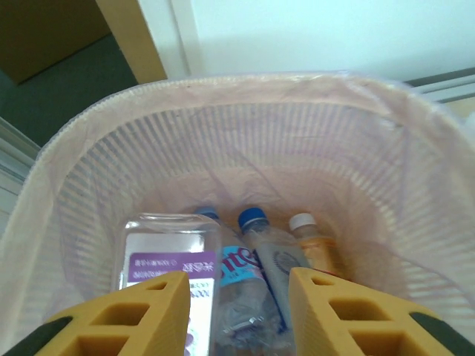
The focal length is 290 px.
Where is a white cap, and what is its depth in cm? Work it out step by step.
Location: (302, 219)
Edges: (289, 224), (313, 217)
Size in pixels = sqrt((313 - 289)^2 + (224 - 217)^2) = 25 px
Real size: about 2.8 cm
Distance = focal length * real size / size in pixels = 290 * 2.8 / 25 = 32.5 cm
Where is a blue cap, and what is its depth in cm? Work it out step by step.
Location: (251, 214)
Edges: (238, 223), (263, 212)
Size in pixels = sqrt((263 - 238)^2 + (223 - 212)^2) = 27 px
Real size: about 3.0 cm
Distance = focal length * real size / size in pixels = 290 * 3.0 / 27 = 32.2 cm
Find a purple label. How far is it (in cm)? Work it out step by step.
Location: (145, 266)
Edges: (129, 267), (214, 266)
Size in pixels = sqrt((214 - 129)^2 + (267 - 266)^2) = 85 px
Real size: about 5.3 cm
Distance = focal length * real size / size in pixels = 290 * 5.3 / 85 = 18.1 cm
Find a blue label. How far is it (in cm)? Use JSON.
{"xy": [240, 266], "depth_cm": 22.6}
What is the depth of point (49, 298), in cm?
16.3
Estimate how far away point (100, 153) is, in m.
0.193
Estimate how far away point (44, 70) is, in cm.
163.7
